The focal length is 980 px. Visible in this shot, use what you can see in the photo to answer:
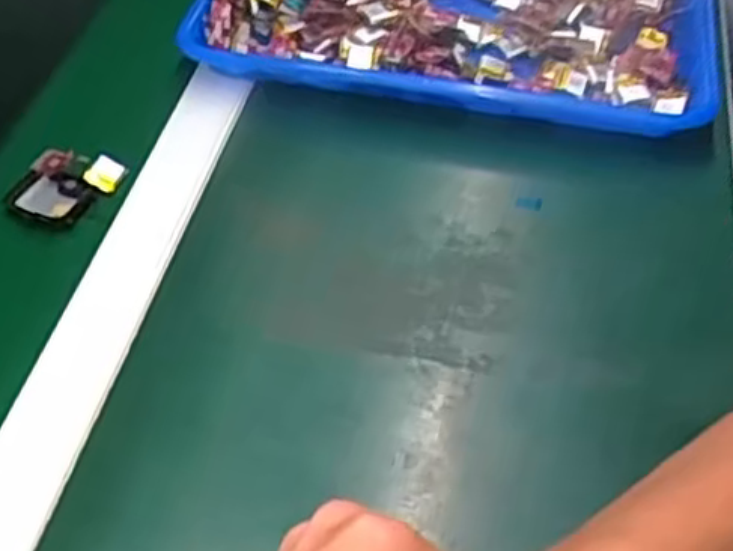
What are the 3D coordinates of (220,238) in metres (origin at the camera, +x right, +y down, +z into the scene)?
(-0.076, -0.019, 0.504)

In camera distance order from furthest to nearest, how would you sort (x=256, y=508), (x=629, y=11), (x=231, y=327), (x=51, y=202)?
1. (x=629, y=11)
2. (x=51, y=202)
3. (x=231, y=327)
4. (x=256, y=508)

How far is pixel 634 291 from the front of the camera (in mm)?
511

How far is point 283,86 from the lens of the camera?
0.621 meters

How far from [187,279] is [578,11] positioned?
13.63 inches

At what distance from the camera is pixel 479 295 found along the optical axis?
0.510 meters

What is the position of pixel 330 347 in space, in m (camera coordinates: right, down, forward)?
(-0.018, 0.035, 0.478)

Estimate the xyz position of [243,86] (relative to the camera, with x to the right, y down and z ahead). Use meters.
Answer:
(-0.081, -0.124, 0.633)

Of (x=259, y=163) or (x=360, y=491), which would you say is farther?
(x=259, y=163)

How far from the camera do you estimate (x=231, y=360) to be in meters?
0.454

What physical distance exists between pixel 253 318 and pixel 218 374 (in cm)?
4.0

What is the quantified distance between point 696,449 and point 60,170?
1.198ft

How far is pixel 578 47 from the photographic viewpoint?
63.9 cm

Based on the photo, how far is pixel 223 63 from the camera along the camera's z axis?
615 millimetres

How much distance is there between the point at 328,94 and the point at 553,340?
0.734 ft

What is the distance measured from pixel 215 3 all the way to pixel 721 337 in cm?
36.1

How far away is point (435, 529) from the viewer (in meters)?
0.423

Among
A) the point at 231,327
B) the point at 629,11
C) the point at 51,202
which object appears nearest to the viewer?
the point at 231,327

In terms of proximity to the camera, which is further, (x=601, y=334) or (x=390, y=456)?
(x=601, y=334)

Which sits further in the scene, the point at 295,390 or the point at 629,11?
the point at 629,11

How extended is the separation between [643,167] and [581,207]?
49mm

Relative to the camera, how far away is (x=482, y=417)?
46.1cm

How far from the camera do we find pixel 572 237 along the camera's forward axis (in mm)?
537
